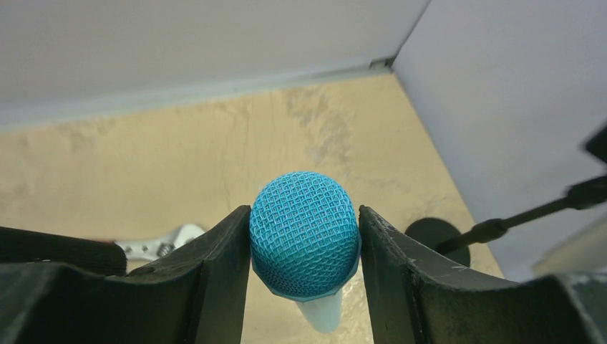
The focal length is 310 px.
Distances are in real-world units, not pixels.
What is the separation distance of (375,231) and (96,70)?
0.524 m

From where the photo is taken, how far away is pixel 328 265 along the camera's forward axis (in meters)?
0.113

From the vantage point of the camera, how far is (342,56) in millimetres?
608

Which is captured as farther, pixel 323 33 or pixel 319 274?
pixel 323 33

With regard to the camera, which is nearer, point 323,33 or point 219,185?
point 219,185

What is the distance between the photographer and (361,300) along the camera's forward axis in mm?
442

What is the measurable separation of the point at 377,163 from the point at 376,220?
0.443 metres

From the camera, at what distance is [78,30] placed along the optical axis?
39.9 centimetres

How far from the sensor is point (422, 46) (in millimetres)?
589

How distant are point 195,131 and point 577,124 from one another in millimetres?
539

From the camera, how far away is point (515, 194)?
47.8cm

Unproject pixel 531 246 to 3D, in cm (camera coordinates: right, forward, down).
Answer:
(34.2, 47.3, 10.8)

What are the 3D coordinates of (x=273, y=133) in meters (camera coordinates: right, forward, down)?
(-0.063, 0.538, -0.074)

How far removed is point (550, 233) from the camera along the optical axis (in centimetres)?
44.3

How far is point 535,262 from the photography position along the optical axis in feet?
1.547

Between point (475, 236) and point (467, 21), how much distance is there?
13.37 inches

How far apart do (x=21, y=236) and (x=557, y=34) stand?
0.550 metres

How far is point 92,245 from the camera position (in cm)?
20.6

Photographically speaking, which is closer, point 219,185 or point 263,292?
point 263,292

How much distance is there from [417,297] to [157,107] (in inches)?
21.77

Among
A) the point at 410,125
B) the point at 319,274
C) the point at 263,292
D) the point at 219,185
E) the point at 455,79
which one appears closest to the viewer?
the point at 319,274

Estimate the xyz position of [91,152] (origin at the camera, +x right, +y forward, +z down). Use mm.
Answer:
(-332, 469, -37)

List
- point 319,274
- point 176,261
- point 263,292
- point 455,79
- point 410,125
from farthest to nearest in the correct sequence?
point 410,125 > point 455,79 > point 263,292 > point 319,274 > point 176,261
